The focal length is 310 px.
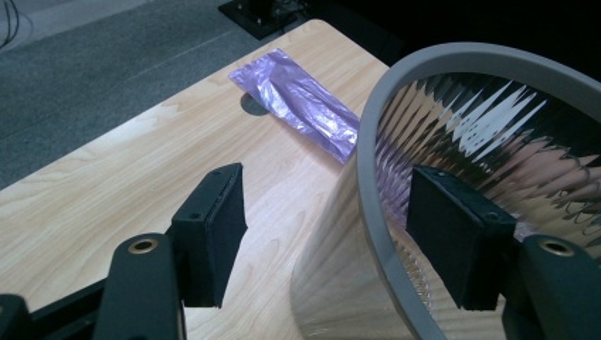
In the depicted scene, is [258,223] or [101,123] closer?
[258,223]

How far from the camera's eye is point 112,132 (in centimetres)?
39.0

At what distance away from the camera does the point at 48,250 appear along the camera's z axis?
31.0 cm

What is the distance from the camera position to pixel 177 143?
40.0cm

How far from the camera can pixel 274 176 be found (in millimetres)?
403

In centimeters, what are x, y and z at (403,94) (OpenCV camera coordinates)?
(6.0, -4.5, 18.0)

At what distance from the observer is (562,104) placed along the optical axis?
0.19 m

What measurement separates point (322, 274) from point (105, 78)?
4.501ft

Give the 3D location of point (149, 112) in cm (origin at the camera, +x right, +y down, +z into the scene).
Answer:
(-20.5, -7.8, 41.6)

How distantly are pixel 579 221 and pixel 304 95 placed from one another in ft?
1.22

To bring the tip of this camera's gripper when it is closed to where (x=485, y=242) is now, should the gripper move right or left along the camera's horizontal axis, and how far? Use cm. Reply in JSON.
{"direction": "right", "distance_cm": 3.3}

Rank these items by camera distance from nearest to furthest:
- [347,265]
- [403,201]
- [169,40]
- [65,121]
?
[347,265] → [403,201] → [65,121] → [169,40]

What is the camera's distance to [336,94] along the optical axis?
502 mm

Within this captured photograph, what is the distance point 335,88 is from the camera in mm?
508

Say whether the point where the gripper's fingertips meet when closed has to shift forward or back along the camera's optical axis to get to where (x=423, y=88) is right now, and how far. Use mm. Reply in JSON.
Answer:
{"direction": "forward", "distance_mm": 73}

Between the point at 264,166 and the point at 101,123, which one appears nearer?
the point at 264,166

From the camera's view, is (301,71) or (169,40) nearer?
(301,71)

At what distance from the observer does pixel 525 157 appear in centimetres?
20.4

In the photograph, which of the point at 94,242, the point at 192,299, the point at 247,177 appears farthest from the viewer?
the point at 247,177

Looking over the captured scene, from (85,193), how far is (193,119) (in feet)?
0.51

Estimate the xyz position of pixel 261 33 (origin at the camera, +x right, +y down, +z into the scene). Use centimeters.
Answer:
(-19.2, -67.7, 151.6)

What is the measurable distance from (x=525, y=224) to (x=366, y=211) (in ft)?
0.54

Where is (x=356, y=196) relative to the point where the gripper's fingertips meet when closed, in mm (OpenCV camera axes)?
(13, 3, 9)

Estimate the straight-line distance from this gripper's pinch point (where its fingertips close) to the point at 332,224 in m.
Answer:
0.06

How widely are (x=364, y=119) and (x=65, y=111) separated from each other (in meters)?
1.34

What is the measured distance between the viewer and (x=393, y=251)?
0.10 m

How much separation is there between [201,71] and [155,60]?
0.668 feet
